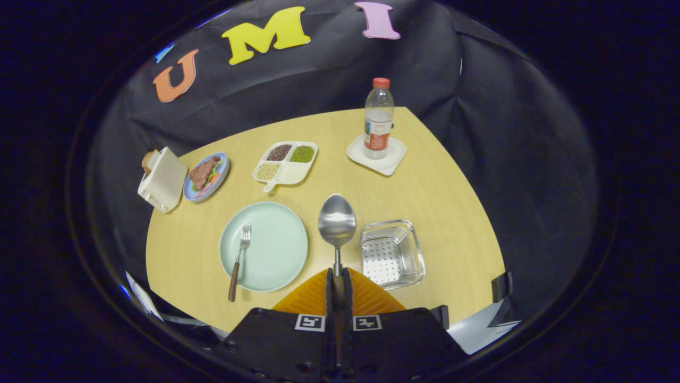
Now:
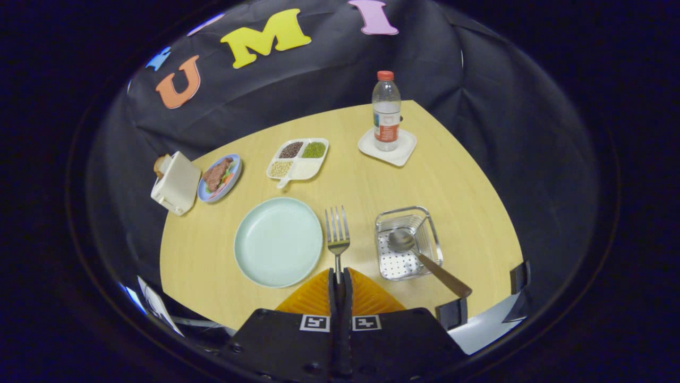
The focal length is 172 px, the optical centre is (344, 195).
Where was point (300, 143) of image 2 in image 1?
[289, 146]
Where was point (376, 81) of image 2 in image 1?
[371, 87]
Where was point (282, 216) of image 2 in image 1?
[267, 220]
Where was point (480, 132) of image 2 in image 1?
[470, 141]
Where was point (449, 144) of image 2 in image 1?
[437, 155]
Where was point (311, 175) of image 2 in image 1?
[298, 180]
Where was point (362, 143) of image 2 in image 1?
[351, 150]
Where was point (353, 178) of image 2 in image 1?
[340, 185]
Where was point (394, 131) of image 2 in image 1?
[384, 140]
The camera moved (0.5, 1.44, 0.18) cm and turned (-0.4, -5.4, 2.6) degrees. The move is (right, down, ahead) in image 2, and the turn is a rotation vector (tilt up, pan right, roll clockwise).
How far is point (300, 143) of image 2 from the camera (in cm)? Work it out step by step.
In image 1: (289, 146)
Lens distortion: too large to triangulate
Estimated depth ≈ 48.3 cm
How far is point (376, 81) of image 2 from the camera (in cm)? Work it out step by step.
In image 1: (371, 87)
Lens distortion: too large to triangulate
Estimated depth ≈ 59.6 cm
